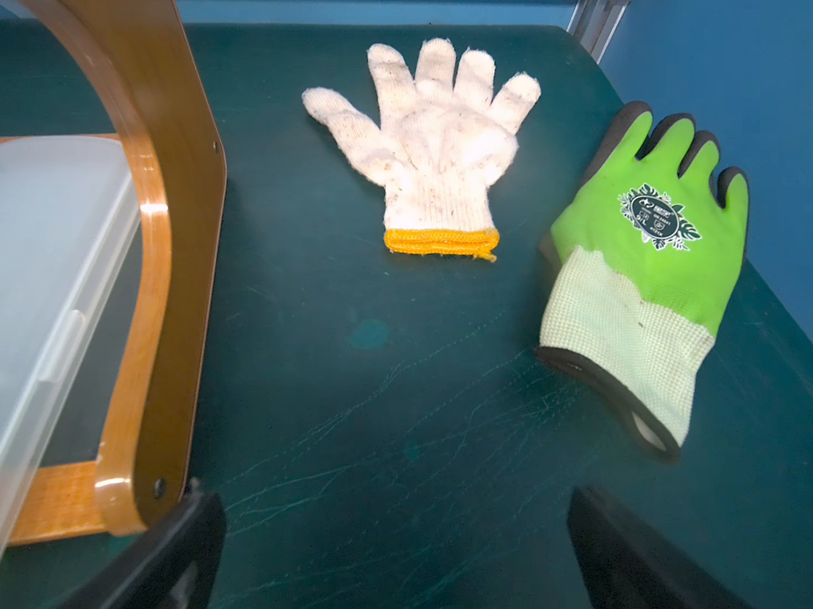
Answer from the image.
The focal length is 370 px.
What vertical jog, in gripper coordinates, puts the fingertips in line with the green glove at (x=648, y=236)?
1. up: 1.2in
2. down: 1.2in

1

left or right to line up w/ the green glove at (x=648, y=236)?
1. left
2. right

2

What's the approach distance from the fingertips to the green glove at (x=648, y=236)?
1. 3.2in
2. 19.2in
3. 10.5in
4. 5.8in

4

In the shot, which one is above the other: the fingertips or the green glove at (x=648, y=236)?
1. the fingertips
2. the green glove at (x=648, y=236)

2

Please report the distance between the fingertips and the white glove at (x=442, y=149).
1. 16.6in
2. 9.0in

2

